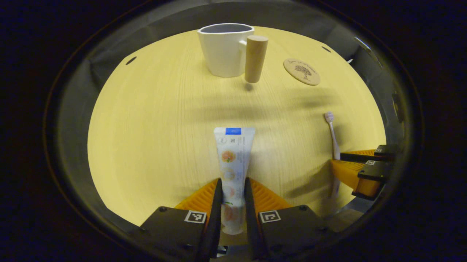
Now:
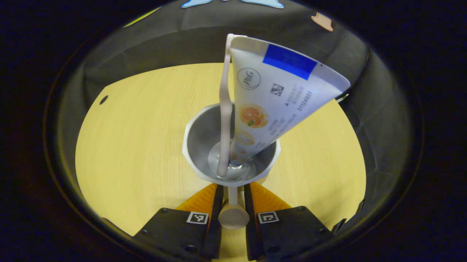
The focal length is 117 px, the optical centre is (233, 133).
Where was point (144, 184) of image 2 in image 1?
[196, 88]
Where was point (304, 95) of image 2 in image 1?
moved
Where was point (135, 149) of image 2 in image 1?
[180, 62]
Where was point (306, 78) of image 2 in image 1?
moved
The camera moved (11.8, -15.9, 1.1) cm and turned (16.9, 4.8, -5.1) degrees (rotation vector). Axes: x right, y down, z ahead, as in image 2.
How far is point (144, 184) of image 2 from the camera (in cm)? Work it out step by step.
Match in image 1: (196, 88)
Lens distortion: too large to triangulate
Depth by eye ≈ 16.9 cm
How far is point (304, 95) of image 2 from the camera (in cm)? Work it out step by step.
Match in image 1: it moved, so can't triangulate
Depth by eye ≈ 3.8 cm
